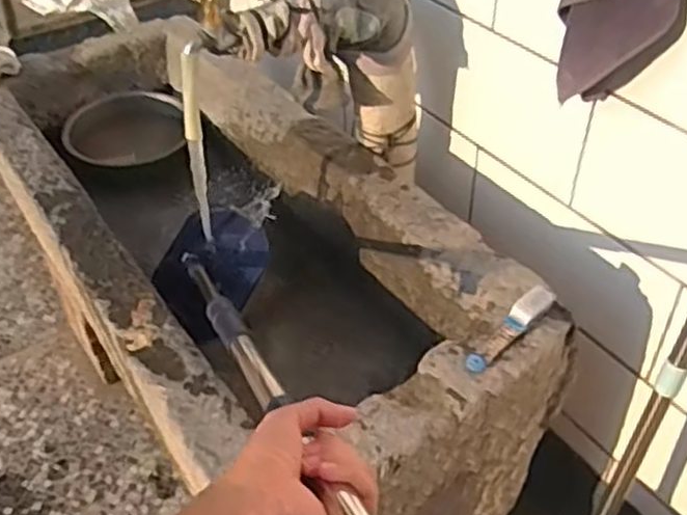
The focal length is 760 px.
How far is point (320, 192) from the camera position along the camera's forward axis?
127.4cm

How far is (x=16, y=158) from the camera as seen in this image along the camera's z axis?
1.273 m

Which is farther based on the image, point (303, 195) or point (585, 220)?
point (303, 195)

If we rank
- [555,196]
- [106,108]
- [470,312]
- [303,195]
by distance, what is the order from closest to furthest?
1. [470,312]
2. [555,196]
3. [303,195]
4. [106,108]

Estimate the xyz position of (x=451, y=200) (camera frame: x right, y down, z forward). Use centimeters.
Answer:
(19.6, -10.3, 138.6)

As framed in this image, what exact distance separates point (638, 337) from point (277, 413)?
2.681 ft

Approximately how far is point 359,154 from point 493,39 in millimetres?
273

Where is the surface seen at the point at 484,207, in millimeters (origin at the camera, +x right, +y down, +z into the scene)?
(244, -88, 1332)

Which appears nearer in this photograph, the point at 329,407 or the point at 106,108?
the point at 329,407

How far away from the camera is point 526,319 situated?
0.936m

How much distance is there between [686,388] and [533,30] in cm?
54.6

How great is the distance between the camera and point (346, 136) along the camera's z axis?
1.304 m

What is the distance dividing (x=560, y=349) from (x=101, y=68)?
1.117m

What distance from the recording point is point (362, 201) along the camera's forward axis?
118.5 cm

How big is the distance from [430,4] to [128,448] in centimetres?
116.4

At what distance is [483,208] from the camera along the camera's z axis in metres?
1.334

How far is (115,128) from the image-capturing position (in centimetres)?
158.5

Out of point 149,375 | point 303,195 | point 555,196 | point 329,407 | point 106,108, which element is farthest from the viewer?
point 106,108

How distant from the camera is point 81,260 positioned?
1087 mm

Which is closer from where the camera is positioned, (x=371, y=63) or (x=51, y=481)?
(x=371, y=63)

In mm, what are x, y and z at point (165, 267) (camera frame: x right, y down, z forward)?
(-283, 16, 1208)

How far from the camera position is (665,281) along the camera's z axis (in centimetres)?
105.1

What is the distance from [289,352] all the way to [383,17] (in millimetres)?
516
